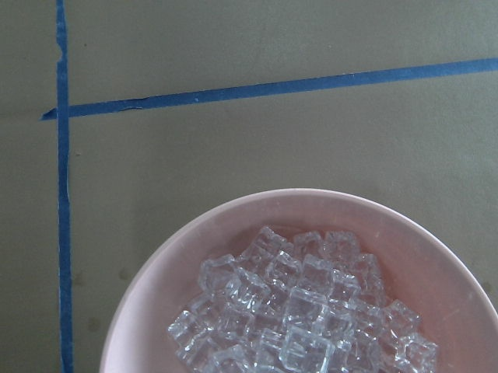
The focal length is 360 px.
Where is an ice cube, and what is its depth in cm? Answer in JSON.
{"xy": [305, 353], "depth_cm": 21.7}
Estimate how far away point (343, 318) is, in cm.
22.5
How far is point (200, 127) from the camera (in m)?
0.296
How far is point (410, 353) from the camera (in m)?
0.225
